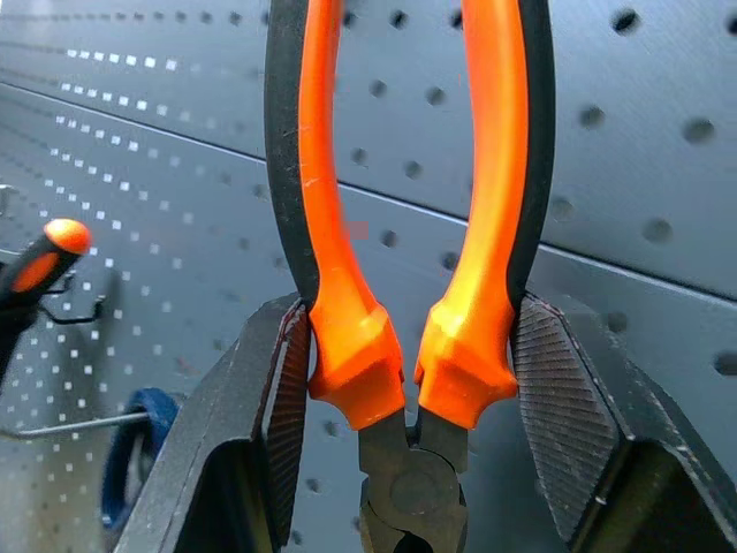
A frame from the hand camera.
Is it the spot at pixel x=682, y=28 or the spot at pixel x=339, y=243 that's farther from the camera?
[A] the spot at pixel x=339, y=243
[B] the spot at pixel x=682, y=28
B
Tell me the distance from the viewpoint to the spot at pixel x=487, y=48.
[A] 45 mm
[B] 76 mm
B
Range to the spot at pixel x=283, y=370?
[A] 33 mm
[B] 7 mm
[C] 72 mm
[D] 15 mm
C
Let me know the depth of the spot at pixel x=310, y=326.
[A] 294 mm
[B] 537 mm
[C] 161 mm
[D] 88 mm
D
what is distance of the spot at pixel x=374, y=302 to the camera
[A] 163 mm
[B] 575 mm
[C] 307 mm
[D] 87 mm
D
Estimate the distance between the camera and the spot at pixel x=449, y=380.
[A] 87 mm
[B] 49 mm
A
